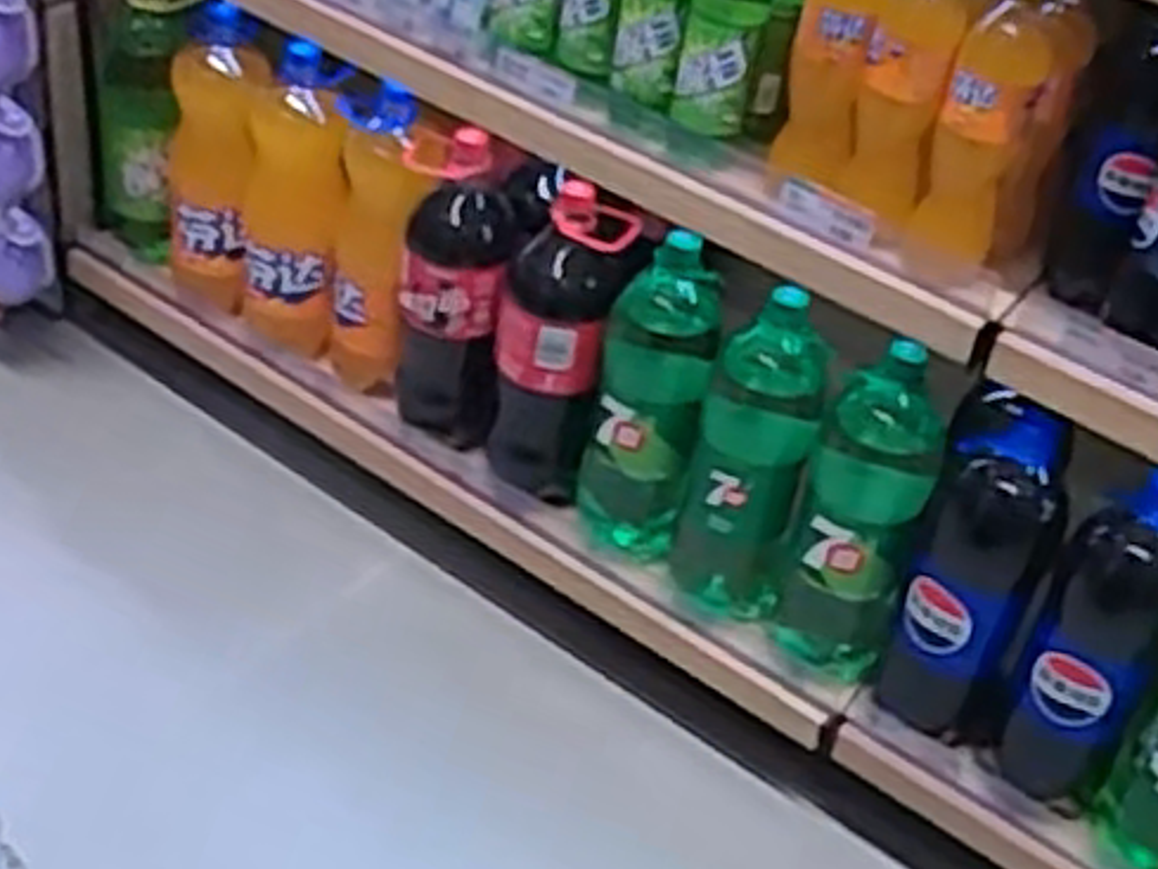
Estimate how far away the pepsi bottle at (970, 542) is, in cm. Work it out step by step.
Edge pixels: (1034, 403), (922, 734)
Real size ~ 27.7 cm
Apparent size = sqrt((1034 - 922)**2 + (734 - 403)**2) = 349 px
Focal length ~ 1470 px
Distance = focal length * real size / apparent size = 1470 * 27.7 / 349 = 116.7 cm
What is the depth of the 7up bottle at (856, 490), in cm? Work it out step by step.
Edge pixels: (918, 342), (809, 670)
Real size ~ 29.2 cm
Apparent size = sqrt((918 - 809)**2 + (670 - 342)**2) = 346 px
Distance = focal length * real size / apparent size = 1470 * 29.2 / 346 = 124.1 cm
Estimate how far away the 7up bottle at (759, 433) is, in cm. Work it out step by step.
Edge pixels: (798, 287), (706, 610)
Real size ~ 29.4 cm
Apparent size = sqrt((798 - 706)**2 + (610 - 287)**2) = 336 px
Distance = focal length * real size / apparent size = 1470 * 29.4 / 336 = 128.6 cm
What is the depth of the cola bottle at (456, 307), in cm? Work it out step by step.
Edge pixels: (476, 129), (431, 438)
Real size ~ 29.8 cm
Apparent size = sqrt((476 - 431)**2 + (438 - 129)**2) = 312 px
Distance = focal length * real size / apparent size = 1470 * 29.8 / 312 = 140.4 cm
